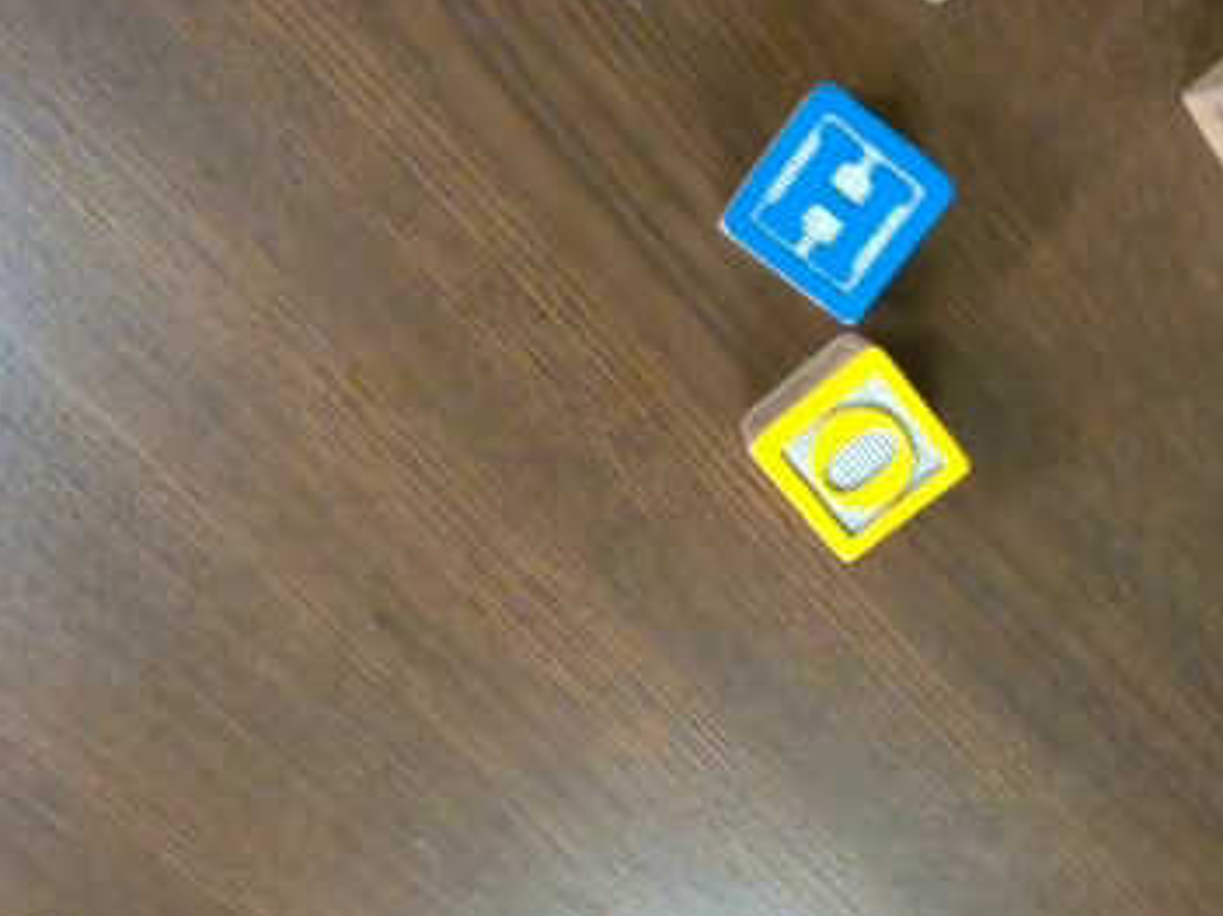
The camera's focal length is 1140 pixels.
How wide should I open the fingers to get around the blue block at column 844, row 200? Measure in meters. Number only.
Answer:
0.030
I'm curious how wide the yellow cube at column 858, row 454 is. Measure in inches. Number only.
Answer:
1.2
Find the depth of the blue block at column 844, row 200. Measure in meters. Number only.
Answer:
0.195
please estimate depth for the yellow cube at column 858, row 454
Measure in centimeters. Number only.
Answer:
21.0
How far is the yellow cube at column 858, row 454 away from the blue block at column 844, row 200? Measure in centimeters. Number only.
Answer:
4.5
